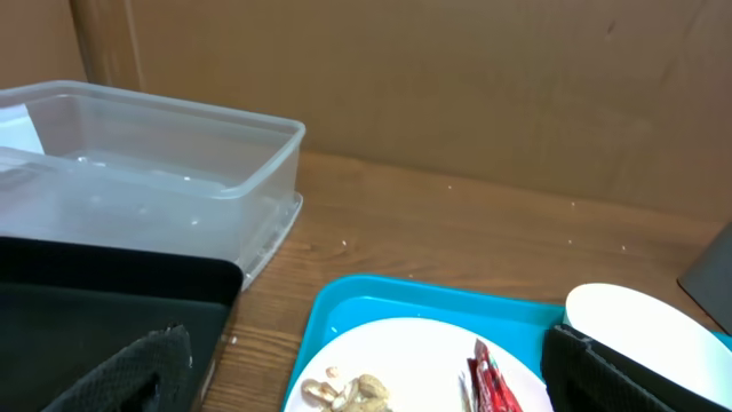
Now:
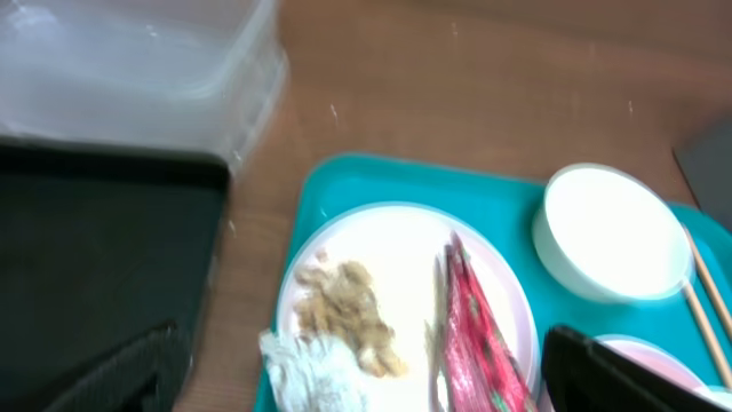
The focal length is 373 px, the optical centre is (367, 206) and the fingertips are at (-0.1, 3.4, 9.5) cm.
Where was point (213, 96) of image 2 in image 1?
[241, 199]
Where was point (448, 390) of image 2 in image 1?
out of view
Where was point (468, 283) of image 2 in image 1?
[501, 393]
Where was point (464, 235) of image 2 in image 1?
[489, 346]
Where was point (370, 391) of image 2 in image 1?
out of view
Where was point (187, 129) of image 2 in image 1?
[208, 236]
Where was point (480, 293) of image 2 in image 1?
[516, 404]
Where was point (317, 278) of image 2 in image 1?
[326, 395]
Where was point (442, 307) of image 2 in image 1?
out of view
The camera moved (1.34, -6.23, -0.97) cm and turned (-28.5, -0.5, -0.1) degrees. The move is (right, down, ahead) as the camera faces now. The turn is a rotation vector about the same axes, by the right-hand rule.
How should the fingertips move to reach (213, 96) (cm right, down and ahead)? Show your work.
Same point in image 1: (241, 199)
Lens distortion: small
With the camera's turn undone = (241, 199) rotated by (28.5, 0.5, 0.1) degrees = (226, -6)
Parallax in y = -6 - 96 = -102 px
Pixels from centre = -6 - 206 = -212 px
Depth = (focal length × move down - pixels from centre × move ahead) / parallax = (373 × (-6.23) - (-212) × (-0.97)) / (-102) = (-2323.79 - 205.64) / (-102) = -2529.43 / (-102) = 24.8 cm
Right of the camera = (x - centre x) × depth / focal length = (213 - 367) × 24.8 / 373 = -10.2 cm
Down from the camera = (y - centre y) × depth / focal length = (96 - 206) × 24.8 / 373 = -7.3 cm
Offset = (right, down, depth) - fingertips = (-10.2, -7.3, 24.8) - (-0.1, 3.4, 9.5) = (-10.1, -10.7, 15.3) cm
Would the fingertips close on that exact spot? no
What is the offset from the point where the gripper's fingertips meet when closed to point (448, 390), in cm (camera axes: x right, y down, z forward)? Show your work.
Same point in image 1: out of view, so can't triangulate
Depth ≈ 23.5 cm
Right of the camera = (x - centre x) × depth / focal length = (448 - 367) × 23.5 / 373 = 5.1 cm
Down from the camera = (y - centre y) × depth / focal length = (390 - 206) × 23.5 / 373 = 11.6 cm
Offset = (right, down, depth) - fingertips = (5.1, 11.6, 23.5) - (-0.1, 3.4, 9.5) = (5.2, 8.2, 14.0) cm
Would the fingertips close on that exact spot? no
